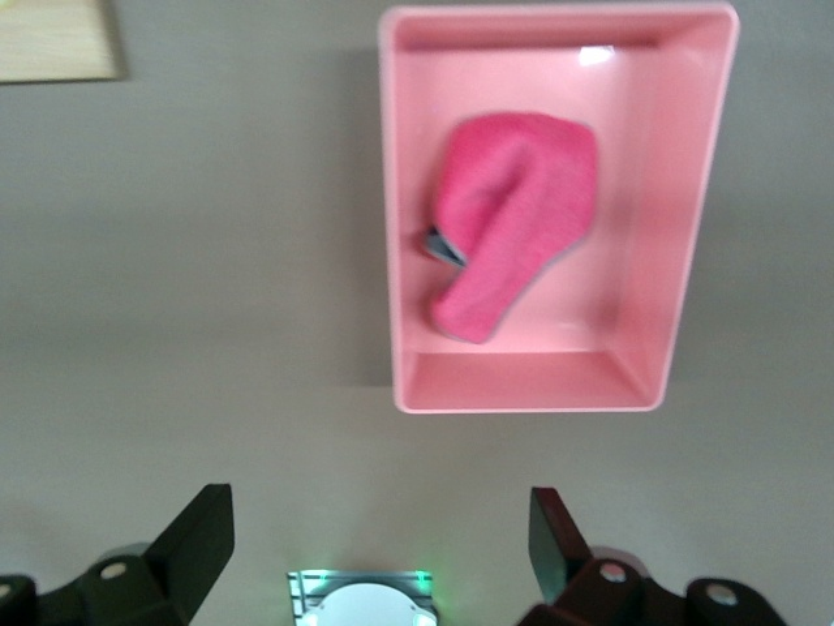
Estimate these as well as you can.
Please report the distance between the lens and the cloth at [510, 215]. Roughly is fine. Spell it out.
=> Forty-five centimetres
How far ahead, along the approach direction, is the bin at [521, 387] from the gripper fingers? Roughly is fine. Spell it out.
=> Thirty-two centimetres
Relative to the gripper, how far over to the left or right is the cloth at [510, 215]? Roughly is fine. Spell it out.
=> Right: nine centimetres
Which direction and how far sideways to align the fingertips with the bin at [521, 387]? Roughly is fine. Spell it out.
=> Right: eleven centimetres
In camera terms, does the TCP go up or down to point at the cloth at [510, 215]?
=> Up
